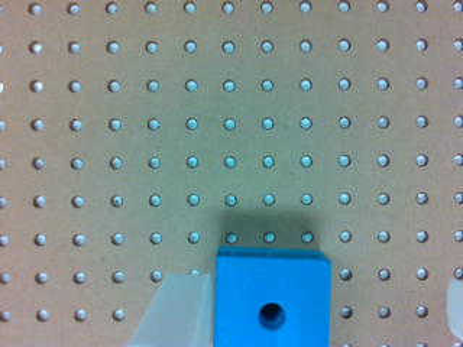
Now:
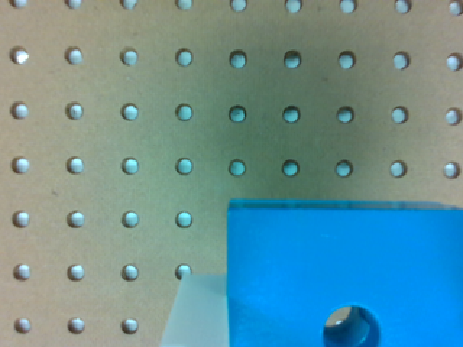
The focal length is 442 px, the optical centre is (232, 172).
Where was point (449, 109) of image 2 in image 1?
[380, 193]
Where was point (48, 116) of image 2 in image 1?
[98, 205]
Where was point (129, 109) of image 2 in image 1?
[154, 198]
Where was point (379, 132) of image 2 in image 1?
[331, 210]
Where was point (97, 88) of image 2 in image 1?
[132, 185]
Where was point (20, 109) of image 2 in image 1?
[78, 200]
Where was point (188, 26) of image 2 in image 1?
[195, 140]
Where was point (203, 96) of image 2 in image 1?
[206, 188]
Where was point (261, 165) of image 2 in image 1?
[248, 235]
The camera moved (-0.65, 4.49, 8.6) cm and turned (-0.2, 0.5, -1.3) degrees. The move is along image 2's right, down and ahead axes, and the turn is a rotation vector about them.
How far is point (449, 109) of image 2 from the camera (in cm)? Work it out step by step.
In image 1: (380, 193)
Lens distortion: small
With the camera's turn undone = (380, 193) rotated by (0.2, -0.5, 1.3) degrees = (375, 195)
Parallax in y = 195 − 109 = 86 px
Pixels from centre = 195 − 172 = 23 px
Depth = (focal length × move down − pixels from centre × move ahead) / parallax = (442 × 4.49 − 23 × 8.6) / 86 = (1984.58 − 197.8) / 86 = 1786.78 / 86 = 20.8 cm
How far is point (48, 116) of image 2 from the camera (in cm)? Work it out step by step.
In image 1: (98, 205)
Lens distortion: small
With the camera's turn undone = (98, 205) rotated by (0.2, -0.5, 1.3) degrees = (93, 200)
Parallax in y = 200 − 116 = 84 px
Pixels from centre = 200 − 172 = 28 px
Depth = (focal length × move down − pixels from centre × move ahead) / parallax = (442 × 4.49 − 28 × 8.6) / 84 = (1984.58 − 240.8) / 84 = 1743.78 / 84 = 20.8 cm
